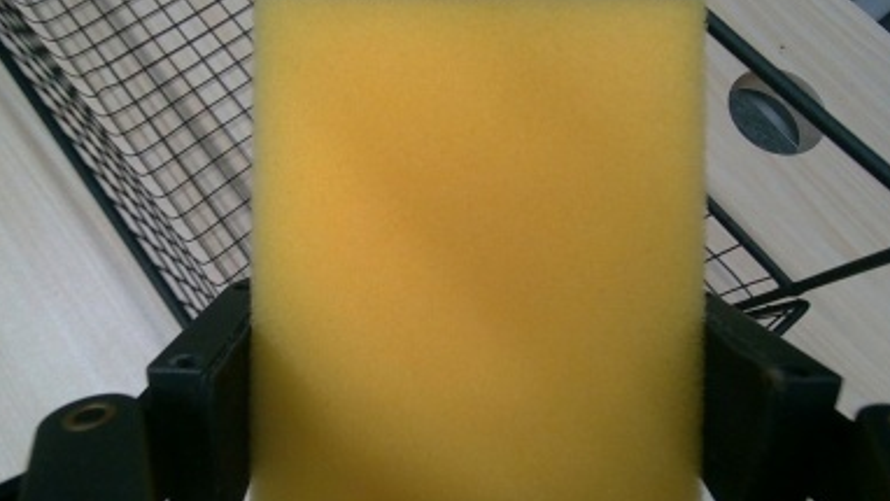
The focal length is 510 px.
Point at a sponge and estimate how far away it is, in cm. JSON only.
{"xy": [478, 266], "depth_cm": 7.1}
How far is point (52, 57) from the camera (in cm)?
24.9
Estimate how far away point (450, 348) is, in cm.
7.2
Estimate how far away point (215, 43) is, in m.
0.25
